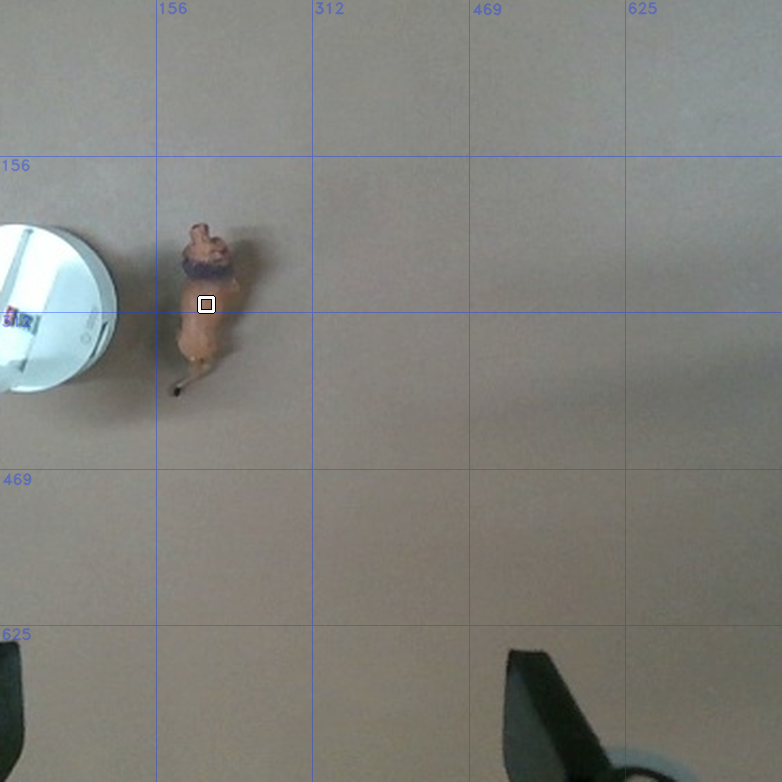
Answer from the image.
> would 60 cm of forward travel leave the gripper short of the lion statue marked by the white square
no
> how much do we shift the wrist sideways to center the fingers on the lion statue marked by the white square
left: 6.3 cm
